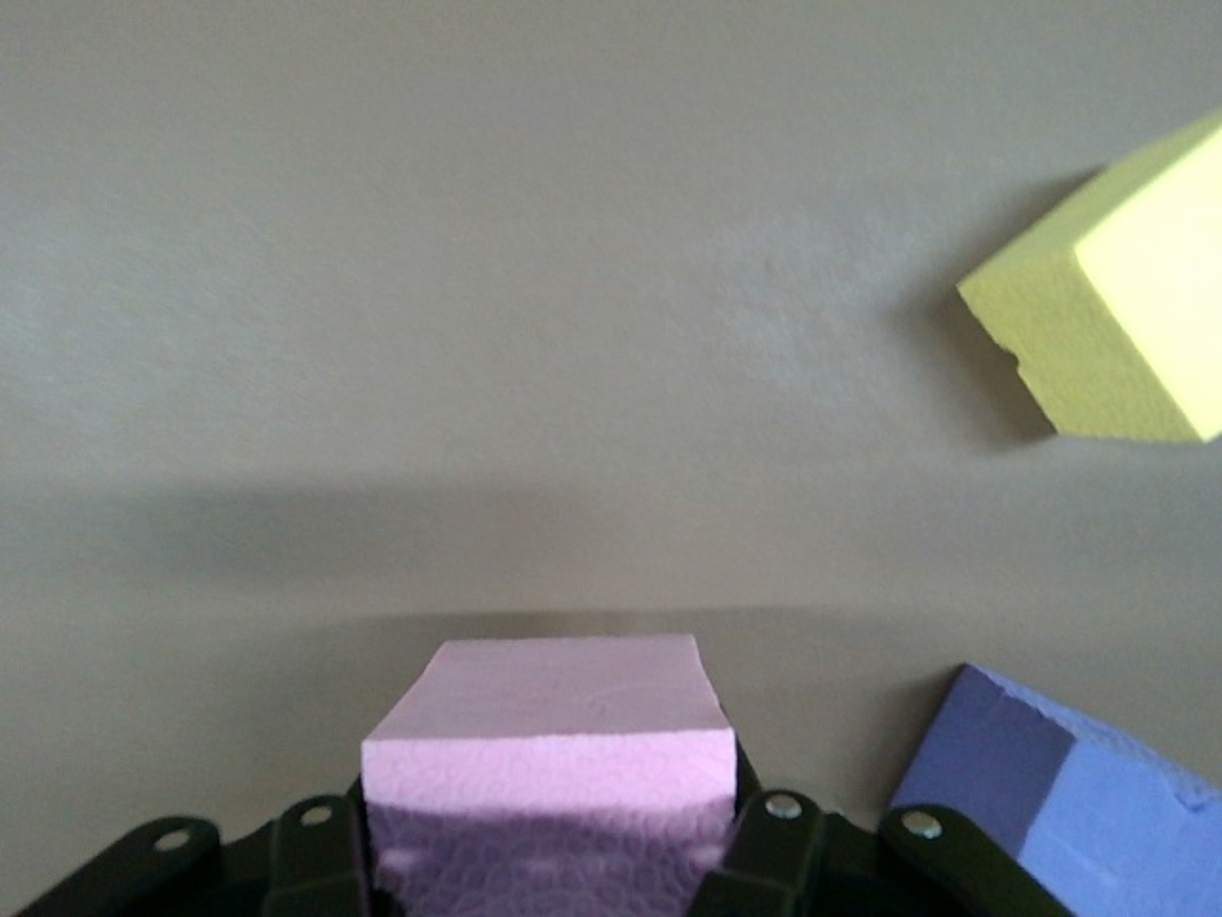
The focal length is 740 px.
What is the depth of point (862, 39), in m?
0.227
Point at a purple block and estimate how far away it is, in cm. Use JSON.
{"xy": [1114, 826], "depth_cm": 18.0}
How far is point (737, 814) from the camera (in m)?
0.117
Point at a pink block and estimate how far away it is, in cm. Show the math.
Pixel: (548, 778)
Endpoints: (363, 775), (734, 775)
Size in pixels = 734 - 363 = 371 px
Actual size ≈ 5.6 cm
Distance = focal length × actual size / size in pixels = 740 × 5.6 / 371 = 11.2 cm
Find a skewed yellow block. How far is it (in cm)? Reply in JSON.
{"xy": [1100, 297], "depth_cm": 17.7}
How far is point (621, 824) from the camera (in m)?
0.110
